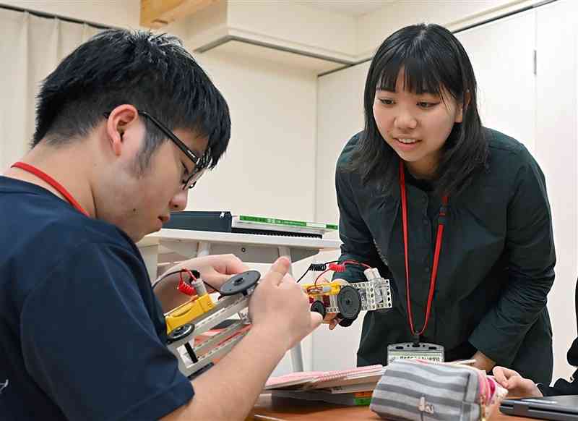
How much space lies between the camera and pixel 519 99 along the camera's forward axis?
3.60 m

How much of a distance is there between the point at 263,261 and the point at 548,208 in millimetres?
1329

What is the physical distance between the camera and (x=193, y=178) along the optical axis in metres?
0.92

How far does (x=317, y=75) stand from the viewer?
4.91 metres

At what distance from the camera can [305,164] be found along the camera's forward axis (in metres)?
4.84

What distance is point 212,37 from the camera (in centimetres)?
425

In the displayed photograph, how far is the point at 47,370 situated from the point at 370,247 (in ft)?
3.61

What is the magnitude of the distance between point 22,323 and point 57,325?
3 cm

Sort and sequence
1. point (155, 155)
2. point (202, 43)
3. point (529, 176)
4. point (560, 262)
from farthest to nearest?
point (202, 43) → point (560, 262) → point (529, 176) → point (155, 155)

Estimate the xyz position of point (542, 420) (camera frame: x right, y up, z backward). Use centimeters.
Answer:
(32, -27, -94)

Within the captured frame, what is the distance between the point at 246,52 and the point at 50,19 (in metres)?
1.15

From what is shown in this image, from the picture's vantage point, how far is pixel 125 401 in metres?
0.70

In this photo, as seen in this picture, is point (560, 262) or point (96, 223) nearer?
point (96, 223)

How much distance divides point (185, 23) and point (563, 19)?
2155mm

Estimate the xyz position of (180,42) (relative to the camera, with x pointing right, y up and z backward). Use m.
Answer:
(-0.15, 0.23, -1.01)

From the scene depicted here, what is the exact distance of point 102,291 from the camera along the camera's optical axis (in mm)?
710

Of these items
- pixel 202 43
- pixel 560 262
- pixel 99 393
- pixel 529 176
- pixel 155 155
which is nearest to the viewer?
pixel 99 393

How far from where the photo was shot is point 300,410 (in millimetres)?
1021

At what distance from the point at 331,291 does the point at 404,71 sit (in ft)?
1.62

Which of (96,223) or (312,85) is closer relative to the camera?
(96,223)

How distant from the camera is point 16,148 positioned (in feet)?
12.5

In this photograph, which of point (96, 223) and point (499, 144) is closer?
point (96, 223)

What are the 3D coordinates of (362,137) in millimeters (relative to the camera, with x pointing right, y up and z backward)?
(165, 163, -1666)
